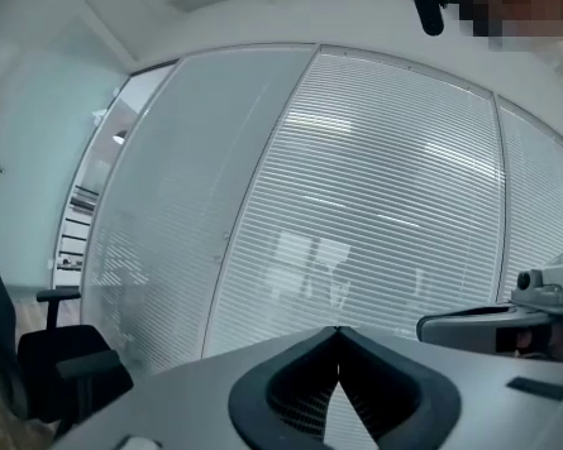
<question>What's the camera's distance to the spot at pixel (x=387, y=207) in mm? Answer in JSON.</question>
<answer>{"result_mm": 633}</answer>
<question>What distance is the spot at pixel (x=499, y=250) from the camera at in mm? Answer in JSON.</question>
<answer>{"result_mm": 452}</answer>
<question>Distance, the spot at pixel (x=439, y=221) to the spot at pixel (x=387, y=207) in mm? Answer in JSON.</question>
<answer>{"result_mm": 219}</answer>
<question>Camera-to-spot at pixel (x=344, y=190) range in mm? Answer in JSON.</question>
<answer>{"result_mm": 696}</answer>
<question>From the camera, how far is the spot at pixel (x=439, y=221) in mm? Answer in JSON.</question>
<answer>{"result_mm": 562}</answer>
